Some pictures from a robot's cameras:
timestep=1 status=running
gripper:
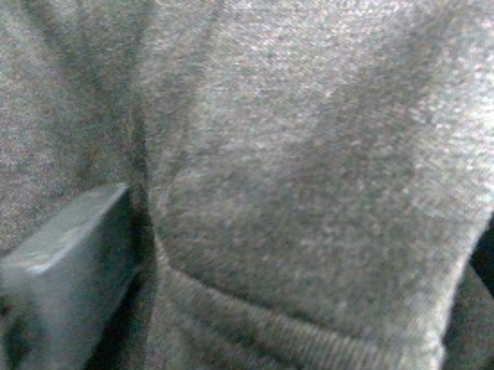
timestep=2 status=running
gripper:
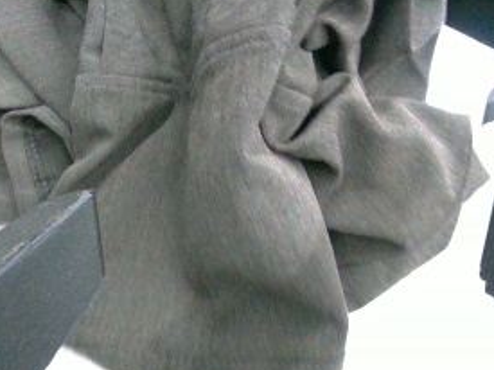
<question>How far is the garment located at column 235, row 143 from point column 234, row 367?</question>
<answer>78 millimetres</answer>
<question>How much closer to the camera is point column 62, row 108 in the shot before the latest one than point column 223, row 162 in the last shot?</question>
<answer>33 millimetres</answer>
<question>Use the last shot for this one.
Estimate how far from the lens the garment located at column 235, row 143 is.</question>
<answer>124 millimetres</answer>
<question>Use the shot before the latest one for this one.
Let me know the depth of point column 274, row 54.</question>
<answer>64 millimetres</answer>
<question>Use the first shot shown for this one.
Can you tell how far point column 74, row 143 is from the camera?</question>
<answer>95 millimetres</answer>
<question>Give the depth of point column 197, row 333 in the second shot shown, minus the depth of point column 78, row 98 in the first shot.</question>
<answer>48 millimetres</answer>
